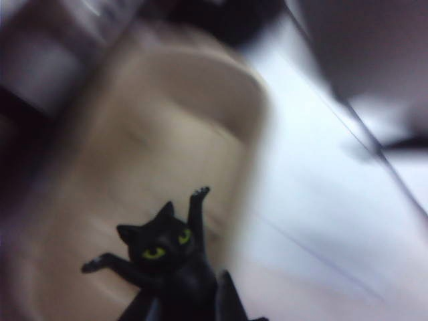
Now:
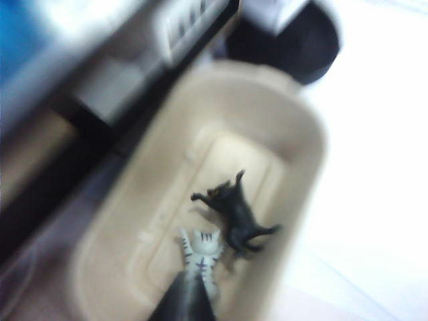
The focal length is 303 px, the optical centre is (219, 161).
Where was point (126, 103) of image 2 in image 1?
[61, 87]
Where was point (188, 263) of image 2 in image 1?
moved
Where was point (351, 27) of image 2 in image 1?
out of view
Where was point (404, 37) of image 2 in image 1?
out of view
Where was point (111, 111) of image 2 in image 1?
[44, 97]
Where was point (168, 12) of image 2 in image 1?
out of view
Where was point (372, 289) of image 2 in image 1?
[335, 253]
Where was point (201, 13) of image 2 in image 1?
out of view
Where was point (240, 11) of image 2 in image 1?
out of view
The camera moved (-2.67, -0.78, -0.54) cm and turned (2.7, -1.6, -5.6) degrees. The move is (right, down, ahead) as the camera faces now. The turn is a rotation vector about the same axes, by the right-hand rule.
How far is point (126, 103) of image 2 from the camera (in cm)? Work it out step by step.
In image 1: (61, 87)
Lens distortion: small
With the camera's turn undone = (61, 87) rotated by (-2.7, 1.6, 5.6) degrees = (80, 89)
Disparity in x = 80 - 126 = -46 px
Pixels from centre = 80 - 219 = -139 px
Depth = (focal length × move right - pixels from centre × move ahead) / disparity = (303 × (-2.67) - (-139) × (-0.54)) / (-46) = (-809.01 - 75.06) / (-46) = -884.07 / (-46) = 19.2 cm
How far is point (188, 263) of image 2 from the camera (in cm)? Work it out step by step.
In image 1: it moved, so can't triangulate
Depth ≈ 20.4 cm
